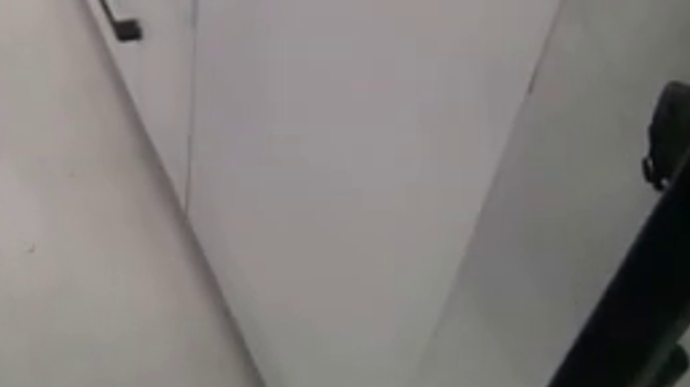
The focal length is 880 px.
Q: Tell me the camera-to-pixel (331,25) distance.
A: 475 millimeters.
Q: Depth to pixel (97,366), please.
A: 766 millimeters.
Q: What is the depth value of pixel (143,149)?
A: 934 millimeters.
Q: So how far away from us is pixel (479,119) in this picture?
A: 357 millimeters.
